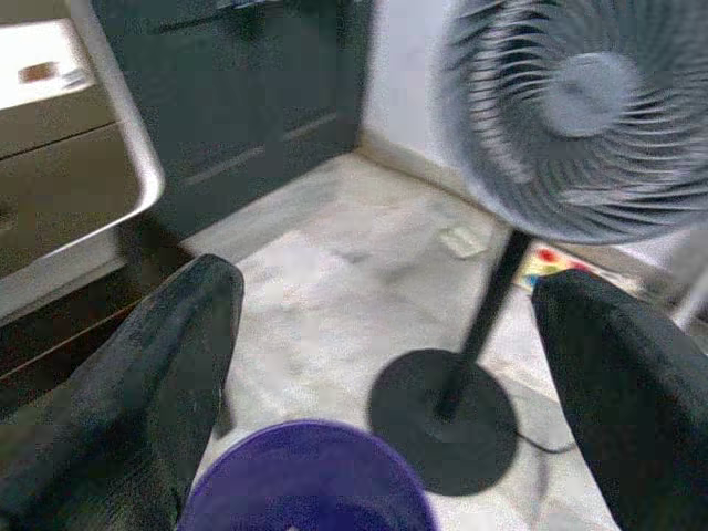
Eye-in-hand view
Tell me if pixel (550,80) is nearer to the camera than 80 centimetres. (yes/no)
yes

Can you see the bin? (yes/no)
yes

